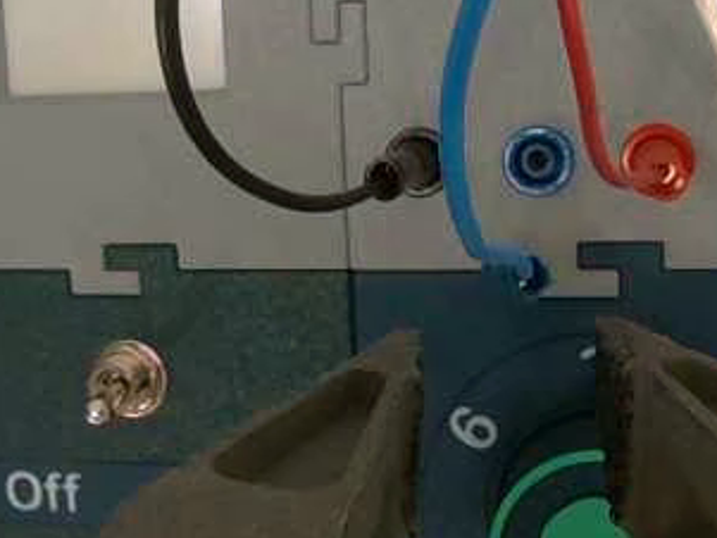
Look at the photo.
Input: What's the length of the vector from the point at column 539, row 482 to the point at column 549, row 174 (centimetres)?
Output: 5.7 cm
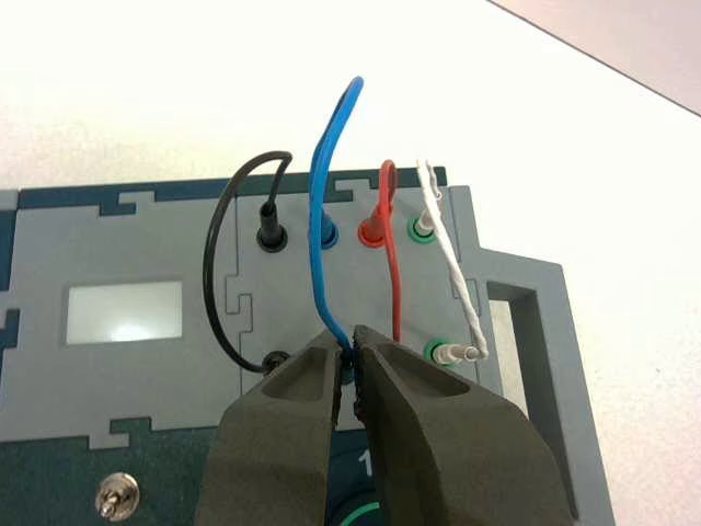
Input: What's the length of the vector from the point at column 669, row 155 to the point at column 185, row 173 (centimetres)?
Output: 34.0 cm
